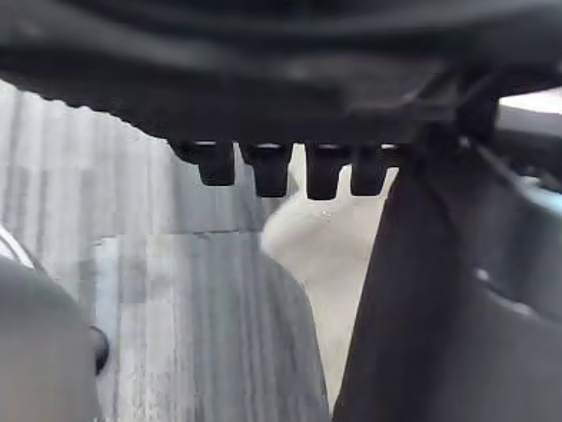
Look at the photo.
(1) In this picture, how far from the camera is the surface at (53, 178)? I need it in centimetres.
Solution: 62.3
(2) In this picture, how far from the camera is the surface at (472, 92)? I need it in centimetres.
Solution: 5.6
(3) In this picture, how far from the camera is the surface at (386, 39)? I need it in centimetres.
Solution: 5.0
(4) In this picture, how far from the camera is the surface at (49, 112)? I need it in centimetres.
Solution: 66.8
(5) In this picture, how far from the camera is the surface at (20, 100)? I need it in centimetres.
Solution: 66.4
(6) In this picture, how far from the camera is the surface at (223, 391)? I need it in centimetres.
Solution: 57.0
